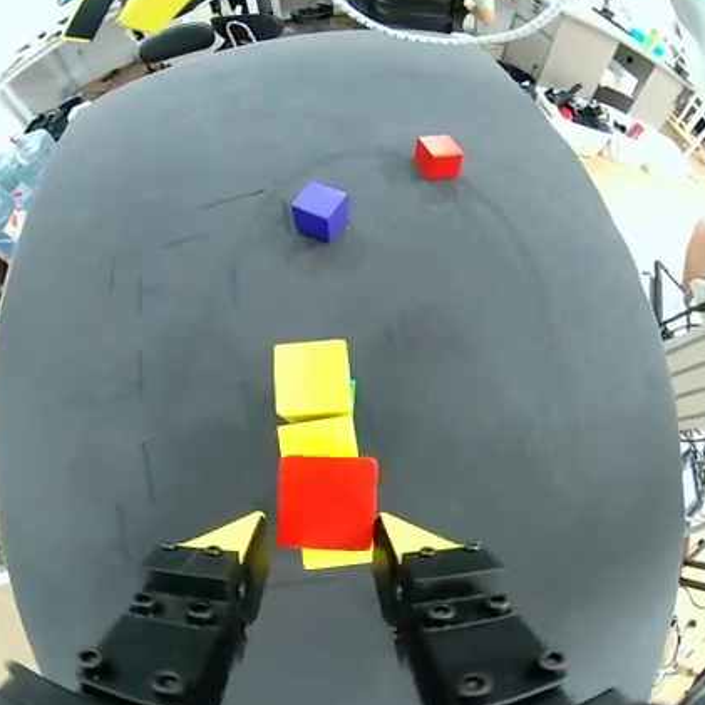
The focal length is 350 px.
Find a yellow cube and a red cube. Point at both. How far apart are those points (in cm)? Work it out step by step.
Yellow cube: at (320, 437), depth ≈ 13.7 cm
Red cube: at (330, 503), depth ≈ 10.4 cm
Difference in the image plane ≈ 1.6 cm
Depth difference = 13.7 − 10.4 = 3.3 cm
Straight-line distance = √(difference in the image plane² + depth difference²) = √(1.6² + 3.3²) = 3.7 cm
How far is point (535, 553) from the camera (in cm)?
19.5
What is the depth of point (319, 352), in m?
0.144
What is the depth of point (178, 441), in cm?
23.1
